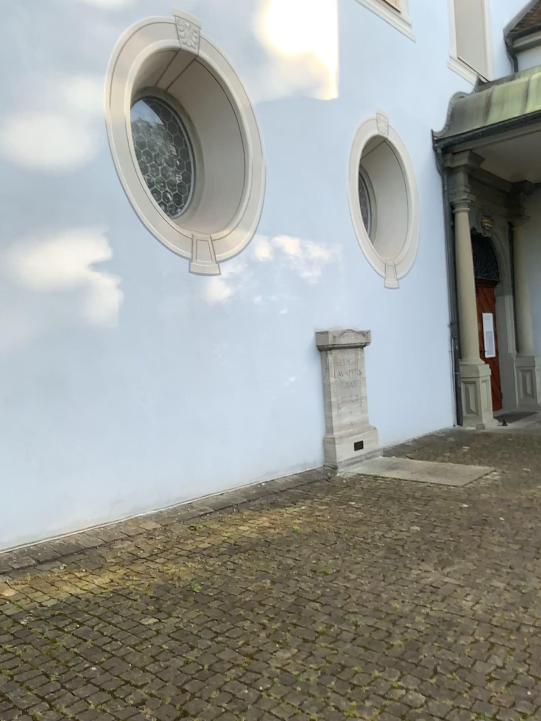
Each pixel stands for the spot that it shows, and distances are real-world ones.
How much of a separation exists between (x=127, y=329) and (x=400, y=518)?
8.74ft

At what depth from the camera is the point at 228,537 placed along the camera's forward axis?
14.0ft

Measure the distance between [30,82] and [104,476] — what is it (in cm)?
301

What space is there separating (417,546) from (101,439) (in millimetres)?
2505

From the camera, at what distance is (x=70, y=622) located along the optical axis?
3008 mm

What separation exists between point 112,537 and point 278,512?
1.34 meters

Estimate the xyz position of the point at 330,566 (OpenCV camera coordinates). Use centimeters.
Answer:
(37, 130, 365)

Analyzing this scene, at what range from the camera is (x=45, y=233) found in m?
4.43

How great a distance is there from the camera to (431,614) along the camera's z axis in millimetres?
2930

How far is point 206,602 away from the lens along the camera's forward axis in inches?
125

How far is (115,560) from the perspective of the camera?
152 inches

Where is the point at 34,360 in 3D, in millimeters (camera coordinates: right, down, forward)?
(-1702, 57, 4332)

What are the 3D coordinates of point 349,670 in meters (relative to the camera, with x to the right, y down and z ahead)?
(0.33, 1.30, 2.45)

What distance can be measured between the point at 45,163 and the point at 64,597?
119 inches

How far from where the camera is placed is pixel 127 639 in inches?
110

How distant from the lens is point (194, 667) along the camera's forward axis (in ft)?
8.26

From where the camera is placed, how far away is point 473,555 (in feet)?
12.2

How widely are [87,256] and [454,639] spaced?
366 cm
